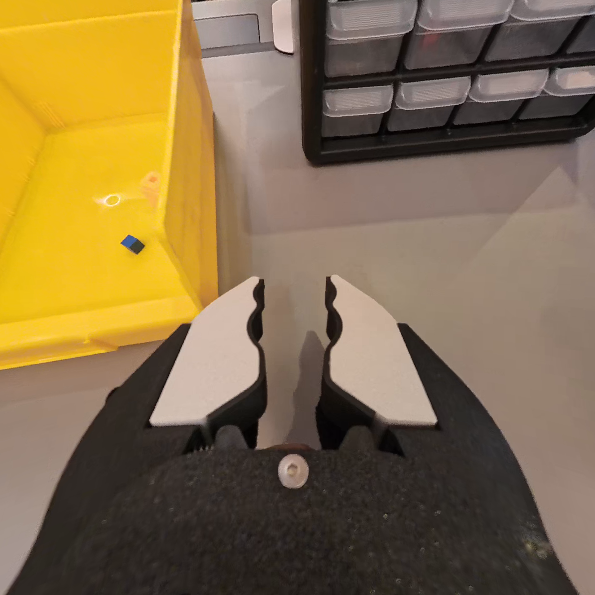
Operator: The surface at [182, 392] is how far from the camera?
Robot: around 6.8 cm
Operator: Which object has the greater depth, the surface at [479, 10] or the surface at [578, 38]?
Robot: the surface at [578, 38]
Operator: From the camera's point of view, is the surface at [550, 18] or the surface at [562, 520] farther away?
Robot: the surface at [550, 18]
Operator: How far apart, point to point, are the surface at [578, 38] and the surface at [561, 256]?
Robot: around 15.4 cm
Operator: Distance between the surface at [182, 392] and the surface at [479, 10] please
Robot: around 26.3 cm
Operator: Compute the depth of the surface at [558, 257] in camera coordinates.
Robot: around 19.3 cm
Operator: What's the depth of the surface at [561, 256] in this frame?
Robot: around 19.3 cm
